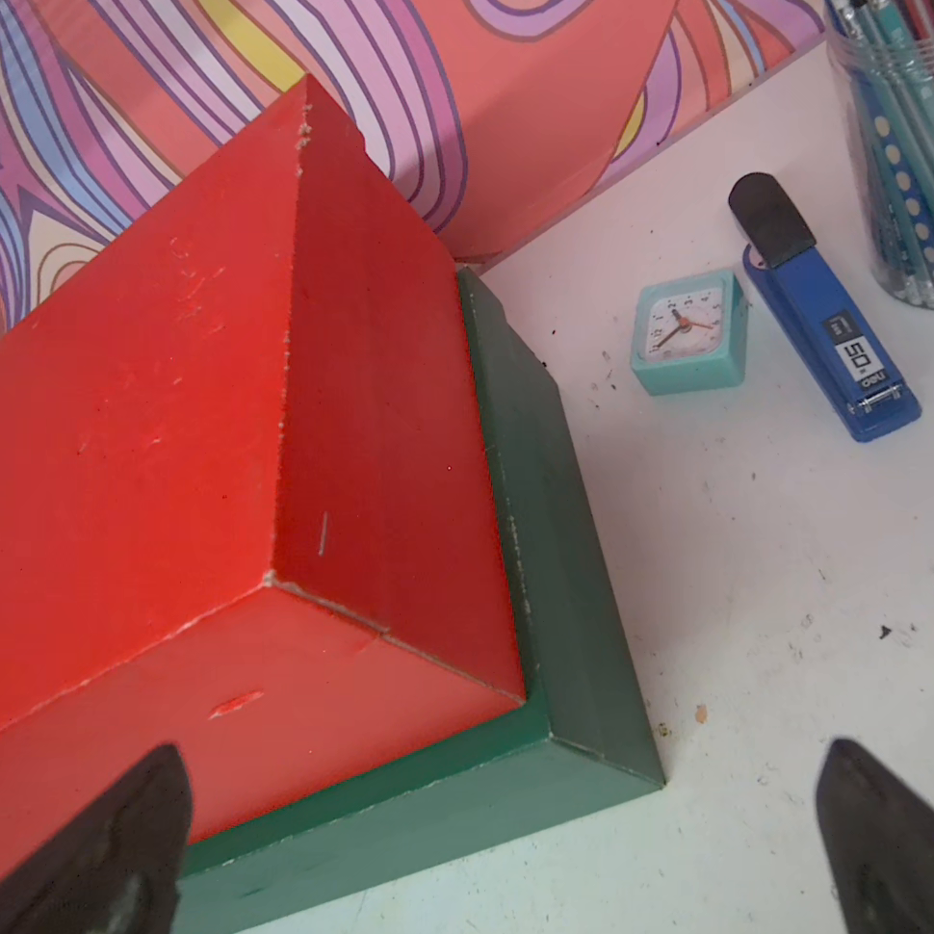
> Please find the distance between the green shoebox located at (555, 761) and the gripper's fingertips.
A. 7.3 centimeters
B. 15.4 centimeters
B
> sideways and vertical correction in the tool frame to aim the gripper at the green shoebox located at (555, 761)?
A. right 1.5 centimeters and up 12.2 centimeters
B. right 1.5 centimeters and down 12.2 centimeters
B
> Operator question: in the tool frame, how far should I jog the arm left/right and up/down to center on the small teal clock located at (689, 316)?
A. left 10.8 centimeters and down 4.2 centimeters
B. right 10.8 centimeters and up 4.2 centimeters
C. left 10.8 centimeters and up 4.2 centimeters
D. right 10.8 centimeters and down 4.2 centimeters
D
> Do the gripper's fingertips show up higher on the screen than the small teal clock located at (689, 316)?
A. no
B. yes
A
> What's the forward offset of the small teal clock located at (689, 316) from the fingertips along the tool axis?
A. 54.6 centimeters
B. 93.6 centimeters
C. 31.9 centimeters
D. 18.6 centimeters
C
